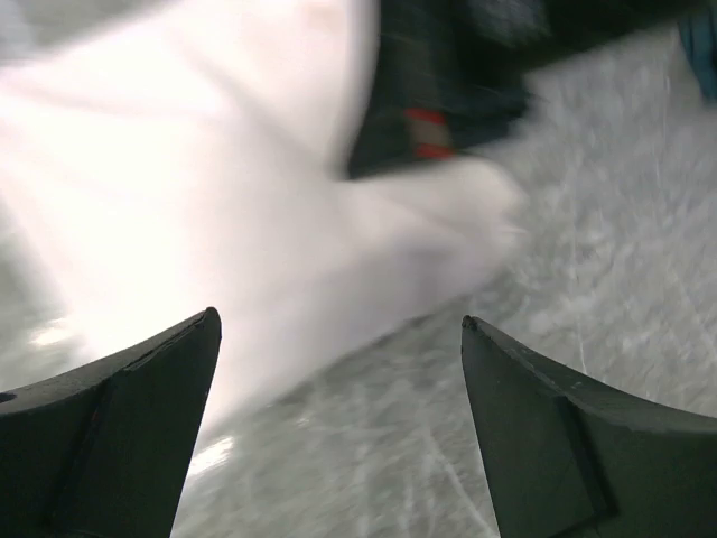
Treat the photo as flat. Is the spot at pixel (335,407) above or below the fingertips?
below
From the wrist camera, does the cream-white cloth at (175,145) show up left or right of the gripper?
left
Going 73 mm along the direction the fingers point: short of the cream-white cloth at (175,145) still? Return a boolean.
true
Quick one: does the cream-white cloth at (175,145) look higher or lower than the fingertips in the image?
higher
